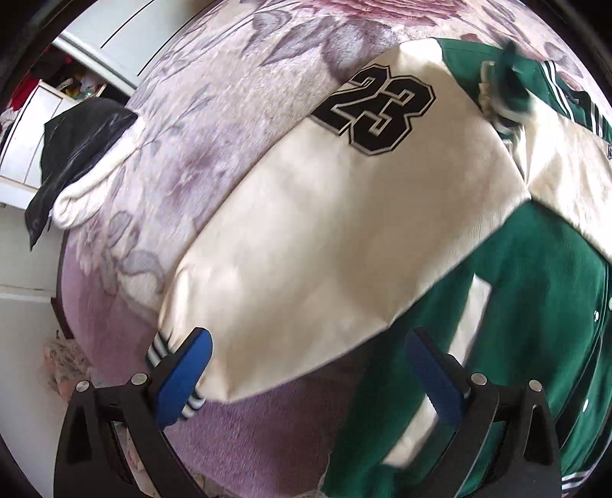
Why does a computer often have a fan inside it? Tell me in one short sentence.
It blows air to keep the parts from overheating.
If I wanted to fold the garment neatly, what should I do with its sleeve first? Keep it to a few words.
Smooth it flat, then fold inward
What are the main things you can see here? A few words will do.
Varsity jacket, floral bedding, black cloth, white drawers
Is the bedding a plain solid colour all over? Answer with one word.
No
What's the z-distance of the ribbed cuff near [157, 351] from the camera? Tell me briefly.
Depth: 0.211 m.
